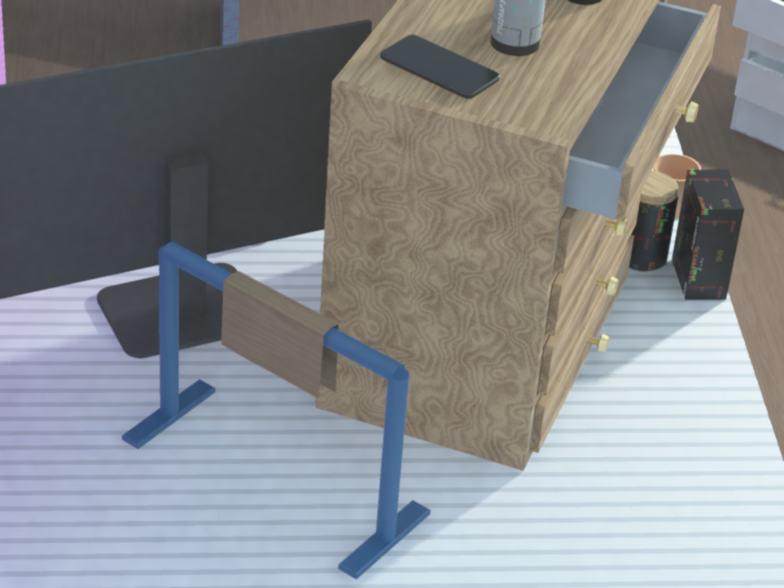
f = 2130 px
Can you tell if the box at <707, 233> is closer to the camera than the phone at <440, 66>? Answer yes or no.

No

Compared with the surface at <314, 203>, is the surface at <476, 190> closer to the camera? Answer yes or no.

Yes

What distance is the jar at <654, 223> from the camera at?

The depth is 3.23 m.

